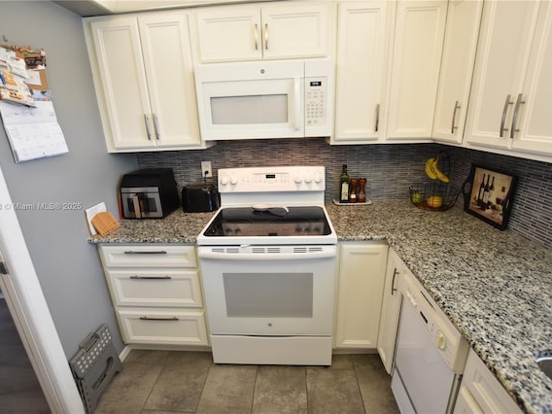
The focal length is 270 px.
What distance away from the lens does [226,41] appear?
1555mm

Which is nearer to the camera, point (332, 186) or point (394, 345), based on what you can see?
point (394, 345)

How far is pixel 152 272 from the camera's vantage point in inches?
65.1

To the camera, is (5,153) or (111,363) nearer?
(5,153)

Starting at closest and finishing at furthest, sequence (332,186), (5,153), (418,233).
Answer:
(5,153), (418,233), (332,186)

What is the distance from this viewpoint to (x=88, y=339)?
152cm

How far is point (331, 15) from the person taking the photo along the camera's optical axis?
59.6 inches

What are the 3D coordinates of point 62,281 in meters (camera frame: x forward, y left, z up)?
(1.38, 1.11, -0.39)

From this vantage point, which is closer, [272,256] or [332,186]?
[272,256]

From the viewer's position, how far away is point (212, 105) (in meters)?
1.63

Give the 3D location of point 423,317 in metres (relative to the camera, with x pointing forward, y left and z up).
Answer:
(1.14, -0.61, -0.46)

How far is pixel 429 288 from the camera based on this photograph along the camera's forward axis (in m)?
1.04

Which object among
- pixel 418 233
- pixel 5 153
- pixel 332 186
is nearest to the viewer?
pixel 5 153

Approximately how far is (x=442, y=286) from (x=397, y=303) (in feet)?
1.53

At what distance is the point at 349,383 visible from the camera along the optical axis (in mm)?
1657

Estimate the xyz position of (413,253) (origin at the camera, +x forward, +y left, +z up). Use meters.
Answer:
(1.30, -0.64, -0.22)

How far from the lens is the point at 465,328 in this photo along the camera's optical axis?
0.83 m

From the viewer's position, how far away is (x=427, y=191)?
2089 millimetres

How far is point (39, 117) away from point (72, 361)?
1.23m

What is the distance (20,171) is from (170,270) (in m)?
0.87

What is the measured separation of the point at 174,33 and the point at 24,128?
3.04ft

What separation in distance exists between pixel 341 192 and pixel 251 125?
82 cm

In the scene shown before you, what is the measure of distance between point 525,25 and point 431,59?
570 mm
